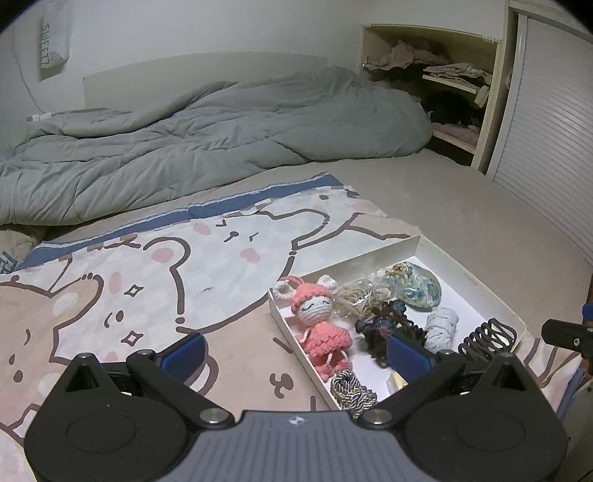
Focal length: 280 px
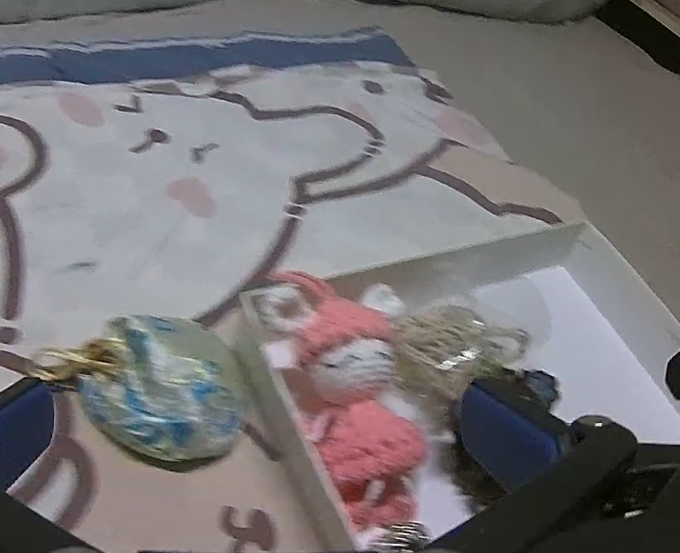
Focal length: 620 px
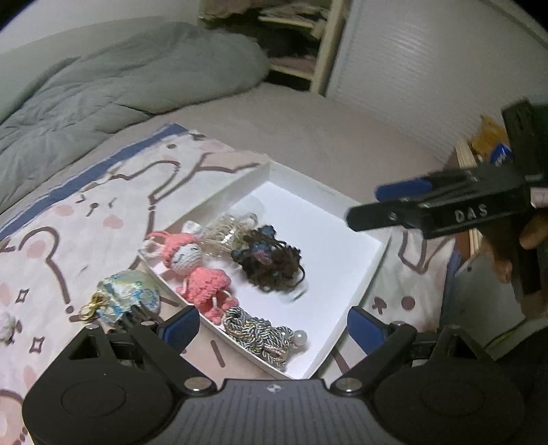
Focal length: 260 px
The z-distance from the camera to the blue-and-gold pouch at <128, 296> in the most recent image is 11.4 inches.
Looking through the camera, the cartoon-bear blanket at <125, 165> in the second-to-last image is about 17.7 inches away.
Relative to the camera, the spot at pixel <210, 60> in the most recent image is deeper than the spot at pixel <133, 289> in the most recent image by 21.1 inches.
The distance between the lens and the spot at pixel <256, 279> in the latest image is 13.3 inches.
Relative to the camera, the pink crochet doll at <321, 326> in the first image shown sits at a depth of 13.5 inches.
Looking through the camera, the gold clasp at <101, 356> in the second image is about 12.0 inches away.
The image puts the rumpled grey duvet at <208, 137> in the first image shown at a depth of 29.7 inches.
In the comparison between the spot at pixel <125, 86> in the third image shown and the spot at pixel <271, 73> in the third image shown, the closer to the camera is the spot at pixel <125, 86> in the third image shown.
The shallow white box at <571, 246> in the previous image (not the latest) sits 20.2 inches from the camera.
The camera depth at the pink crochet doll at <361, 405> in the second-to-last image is 12.7 inches.
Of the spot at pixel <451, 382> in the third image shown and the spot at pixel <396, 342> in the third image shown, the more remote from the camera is the spot at pixel <396, 342> in the third image shown.
